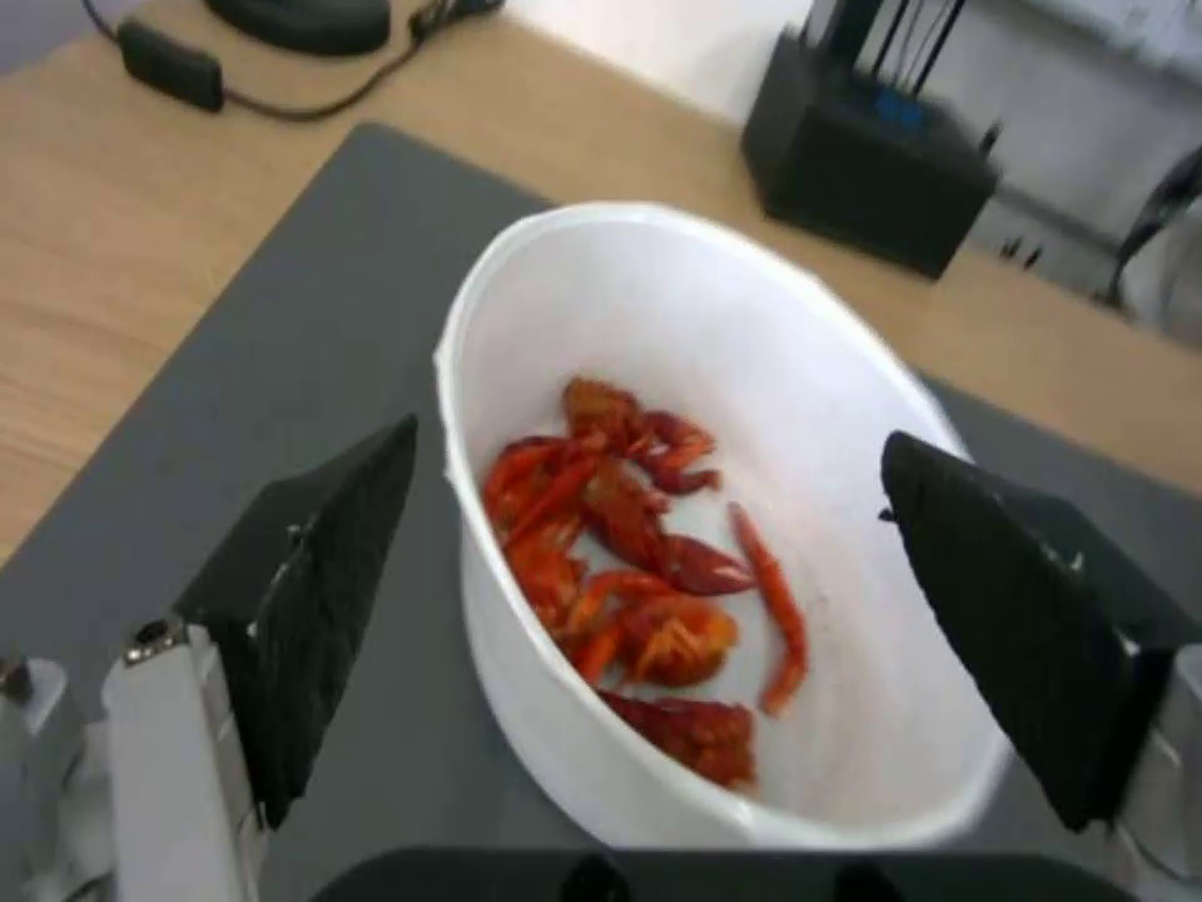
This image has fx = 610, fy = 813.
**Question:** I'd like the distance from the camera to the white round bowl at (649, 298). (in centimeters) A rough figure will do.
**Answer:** 33 cm.

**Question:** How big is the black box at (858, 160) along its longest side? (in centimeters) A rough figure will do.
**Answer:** 23 cm.

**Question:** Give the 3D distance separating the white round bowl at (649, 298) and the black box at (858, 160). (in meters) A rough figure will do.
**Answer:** 0.33 m.

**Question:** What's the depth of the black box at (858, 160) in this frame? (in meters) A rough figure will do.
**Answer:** 0.55 m.

